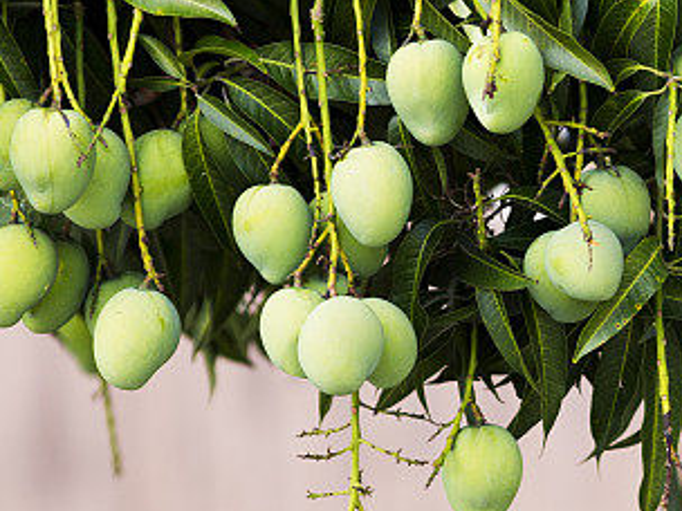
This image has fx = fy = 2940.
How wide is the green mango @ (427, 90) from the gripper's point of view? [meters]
0.06 m.
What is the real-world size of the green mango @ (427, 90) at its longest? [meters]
0.09 m.
